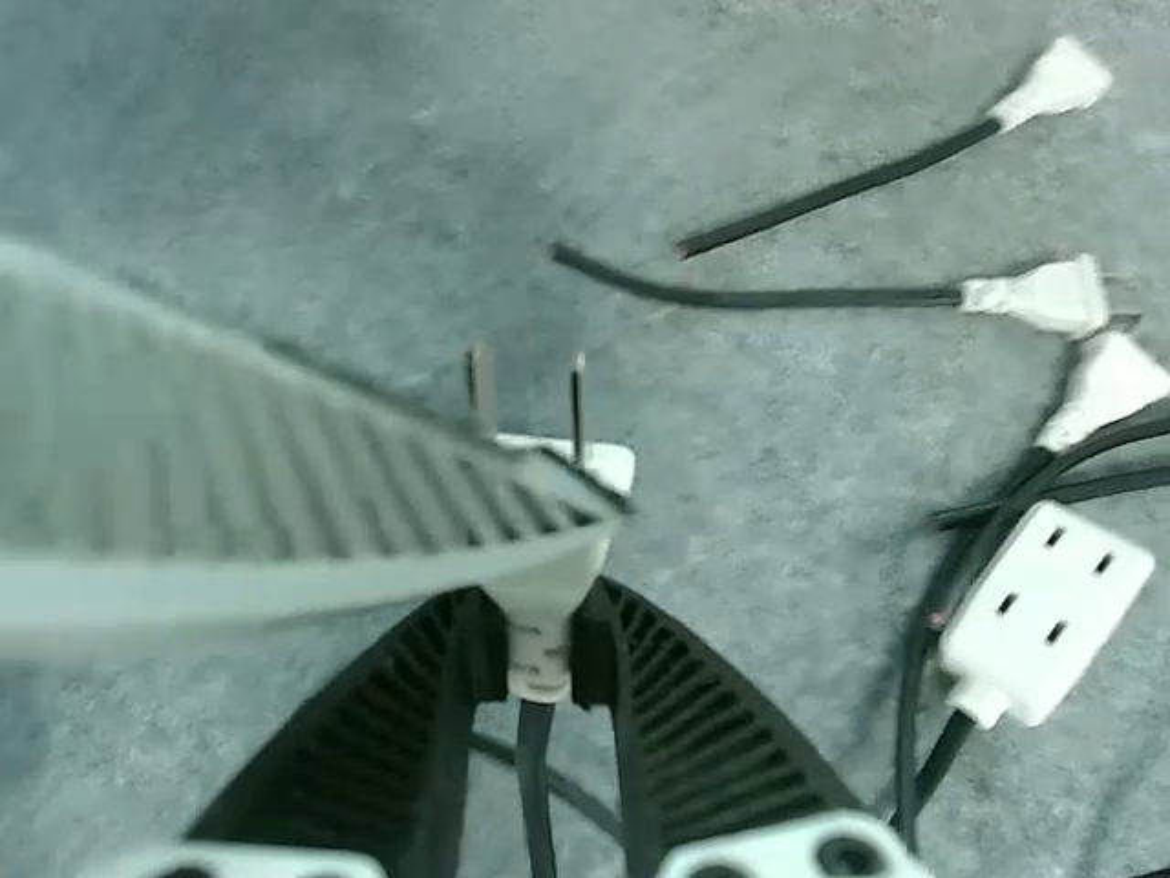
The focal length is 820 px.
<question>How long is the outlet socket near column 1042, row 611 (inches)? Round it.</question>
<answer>2in</answer>
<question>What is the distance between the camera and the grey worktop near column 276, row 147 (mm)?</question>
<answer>244mm</answer>
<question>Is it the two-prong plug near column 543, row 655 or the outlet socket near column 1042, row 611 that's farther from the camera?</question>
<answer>the outlet socket</answer>
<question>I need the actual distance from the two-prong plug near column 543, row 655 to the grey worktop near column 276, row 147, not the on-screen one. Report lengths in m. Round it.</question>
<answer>0.19m</answer>
